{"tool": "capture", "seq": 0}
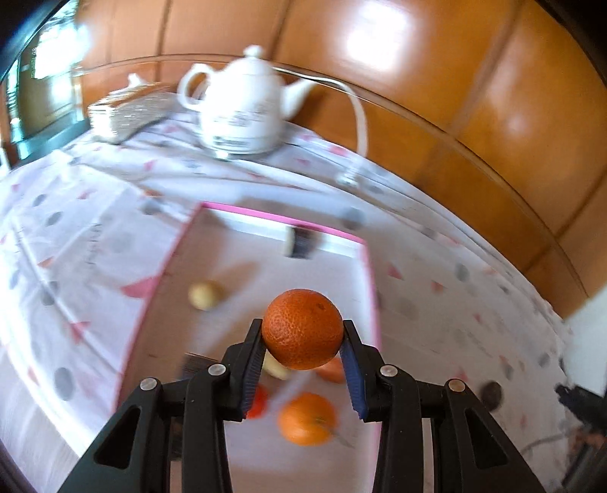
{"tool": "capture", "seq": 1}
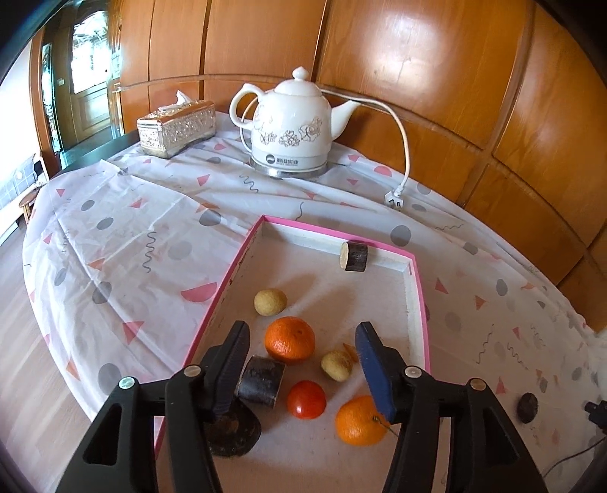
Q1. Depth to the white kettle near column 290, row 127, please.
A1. 32.3 centimeters

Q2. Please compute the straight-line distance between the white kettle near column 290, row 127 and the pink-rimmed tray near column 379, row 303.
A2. 28.9 centimeters

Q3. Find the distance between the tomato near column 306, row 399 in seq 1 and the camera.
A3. 14.3 centimeters

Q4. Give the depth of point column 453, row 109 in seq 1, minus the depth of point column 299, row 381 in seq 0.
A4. 11.5 centimeters

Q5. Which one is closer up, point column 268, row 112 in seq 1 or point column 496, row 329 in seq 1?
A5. point column 496, row 329 in seq 1

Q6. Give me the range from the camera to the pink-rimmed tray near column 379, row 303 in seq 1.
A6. 23.5 centimeters

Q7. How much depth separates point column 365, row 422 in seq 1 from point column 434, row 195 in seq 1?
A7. 27.0 centimeters

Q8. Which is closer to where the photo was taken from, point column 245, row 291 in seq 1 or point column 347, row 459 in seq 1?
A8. point column 347, row 459 in seq 1

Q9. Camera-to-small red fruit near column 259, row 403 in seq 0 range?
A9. 13.6 centimeters

